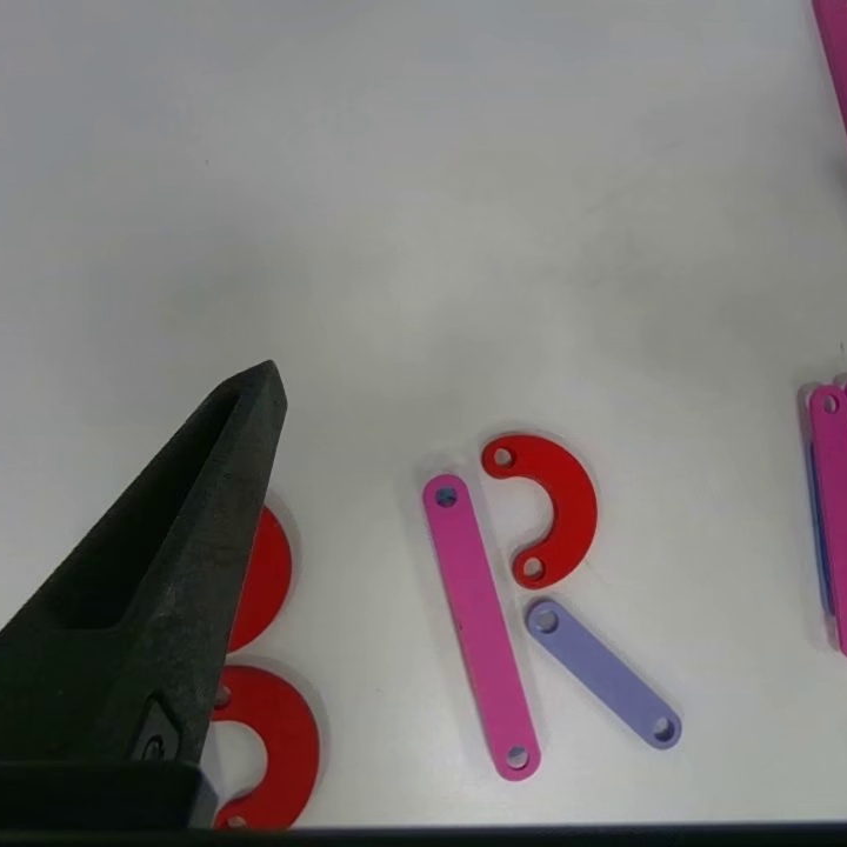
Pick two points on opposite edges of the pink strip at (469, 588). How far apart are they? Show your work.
True span ≈ 13.0 cm
Edges: (440, 477), (521, 779)
Apparent span = √((521 − 440)² + (779 − 477)²) = 313 px
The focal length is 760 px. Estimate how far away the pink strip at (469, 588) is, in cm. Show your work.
Distance = focal length × true span / apparent span = 760 × 13.0 / 313 = 31.6 cm
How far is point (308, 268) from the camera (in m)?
0.338
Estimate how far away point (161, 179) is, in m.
0.332
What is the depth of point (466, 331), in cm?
34.8
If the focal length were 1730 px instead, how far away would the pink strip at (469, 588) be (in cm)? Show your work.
Distance = focal length × true span / apparent span = 1730 × 13.0 / 313 = 71.9 cm
